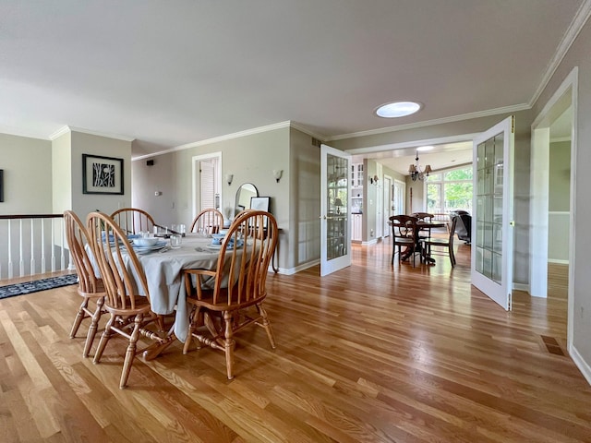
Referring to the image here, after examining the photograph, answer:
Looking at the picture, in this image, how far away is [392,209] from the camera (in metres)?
9.57

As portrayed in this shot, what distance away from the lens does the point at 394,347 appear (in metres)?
1.96

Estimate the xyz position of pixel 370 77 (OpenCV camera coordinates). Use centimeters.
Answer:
(72, -137, 255)

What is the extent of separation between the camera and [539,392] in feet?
4.84

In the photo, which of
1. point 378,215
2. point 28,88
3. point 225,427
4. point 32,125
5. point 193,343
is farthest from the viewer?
point 378,215

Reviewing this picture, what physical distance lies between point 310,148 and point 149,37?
2883mm

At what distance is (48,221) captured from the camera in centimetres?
474

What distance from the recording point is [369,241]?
7.35 meters

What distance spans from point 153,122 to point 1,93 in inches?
60.2

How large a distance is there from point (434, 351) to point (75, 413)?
2151 millimetres

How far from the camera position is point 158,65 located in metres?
2.35

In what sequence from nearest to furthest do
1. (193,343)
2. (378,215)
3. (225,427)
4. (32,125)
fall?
(225,427) → (193,343) → (32,125) → (378,215)

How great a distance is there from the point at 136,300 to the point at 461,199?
11.4 metres

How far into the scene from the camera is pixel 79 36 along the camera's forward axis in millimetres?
1946

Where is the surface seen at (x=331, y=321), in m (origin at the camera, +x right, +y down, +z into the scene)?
(0.33, 0.90, 2.41)

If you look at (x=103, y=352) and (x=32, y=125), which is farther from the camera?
(x=32, y=125)

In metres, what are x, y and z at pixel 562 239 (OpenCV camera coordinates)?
(4.83, 0.33, 4.84)

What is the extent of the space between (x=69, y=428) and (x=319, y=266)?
3744 mm

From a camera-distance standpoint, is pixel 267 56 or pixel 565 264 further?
pixel 565 264

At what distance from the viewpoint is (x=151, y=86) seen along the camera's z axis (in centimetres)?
278

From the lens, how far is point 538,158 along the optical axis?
3.07 meters

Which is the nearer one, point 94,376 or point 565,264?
point 94,376

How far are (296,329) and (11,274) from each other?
4.33m
